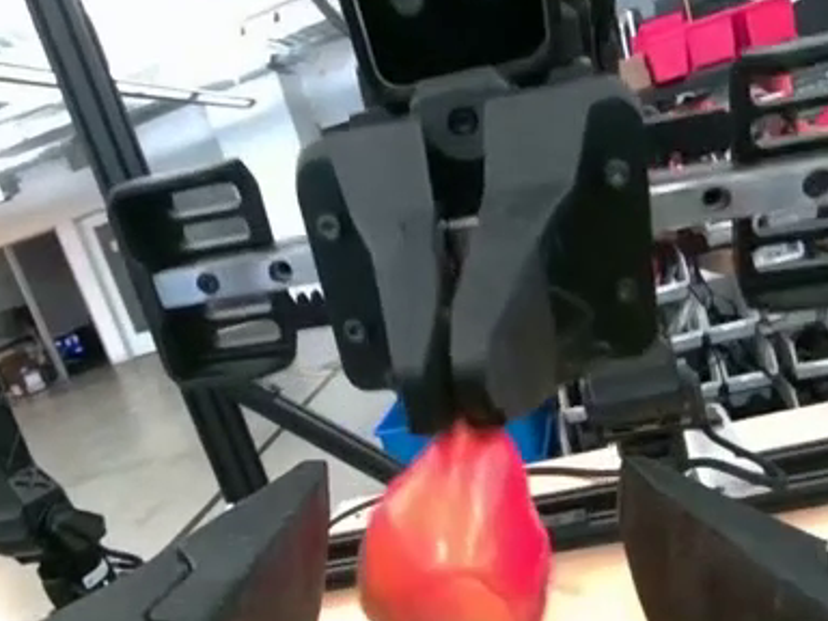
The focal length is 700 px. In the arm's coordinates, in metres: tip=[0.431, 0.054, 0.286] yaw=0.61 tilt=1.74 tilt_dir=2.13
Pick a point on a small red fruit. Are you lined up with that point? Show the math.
Small red fruit: at (453, 559)
Going straight down, the gripper lands at: (471, 486)
Offset right in the image: about -0.004 m
Offset up in the image: about -0.029 m
Image right, in the arm's axes = (cos(yaw), sin(yaw)) = (cos(0.61), sin(0.61)) = (0.820, 0.573)
Image up, in the arm's axes = (-sin(yaw), cos(yaw)) = (-0.573, 0.820)
Move = offset right * image right + offset up * image up = -0.004 * (0.820, 0.573) + (-0.029) * (-0.573, 0.820) = (0.013, -0.026) m
Target = tip + move = (0.431, 0.054) + (0.013, -0.026) = (0.444, 0.028) m
Length of the move = sqrt(0.013^2 + (-0.026)^2) = 0.029 m
Lined up (within 0.02 m)? 0.029 >= 0.02, so no
